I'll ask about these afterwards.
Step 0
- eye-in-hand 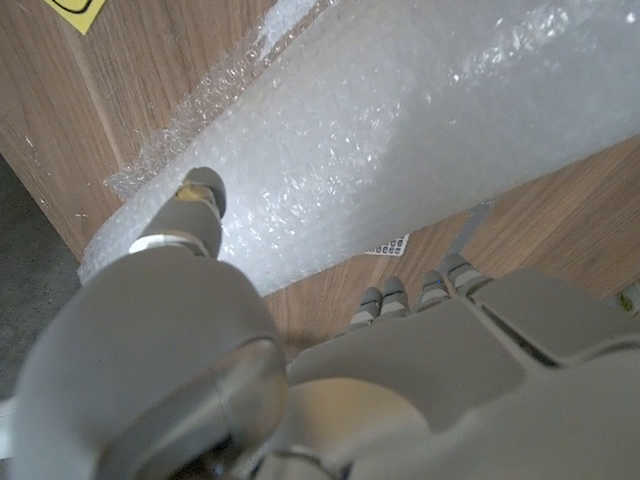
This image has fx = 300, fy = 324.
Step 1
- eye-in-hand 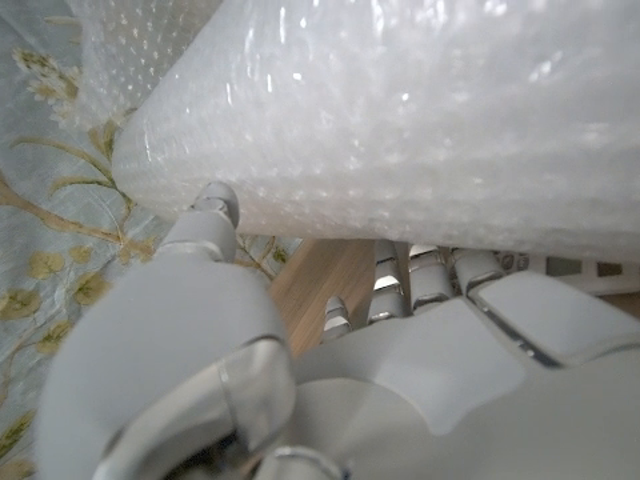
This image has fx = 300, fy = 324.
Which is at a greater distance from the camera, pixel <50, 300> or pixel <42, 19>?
pixel <42, 19>
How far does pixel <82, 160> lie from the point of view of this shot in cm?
35.4 cm
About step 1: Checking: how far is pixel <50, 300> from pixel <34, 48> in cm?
25.6 cm
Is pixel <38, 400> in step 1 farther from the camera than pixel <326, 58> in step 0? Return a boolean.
true
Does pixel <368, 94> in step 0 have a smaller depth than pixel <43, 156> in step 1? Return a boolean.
true
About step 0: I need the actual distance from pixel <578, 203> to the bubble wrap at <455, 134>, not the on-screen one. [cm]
25.7 cm
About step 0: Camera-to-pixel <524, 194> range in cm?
28.1 cm
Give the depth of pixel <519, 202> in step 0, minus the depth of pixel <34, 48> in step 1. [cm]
-6.7 cm
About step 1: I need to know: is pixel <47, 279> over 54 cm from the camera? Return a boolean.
false
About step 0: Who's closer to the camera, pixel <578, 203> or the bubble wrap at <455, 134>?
the bubble wrap at <455, 134>
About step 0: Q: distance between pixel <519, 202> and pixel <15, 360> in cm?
126.8 cm
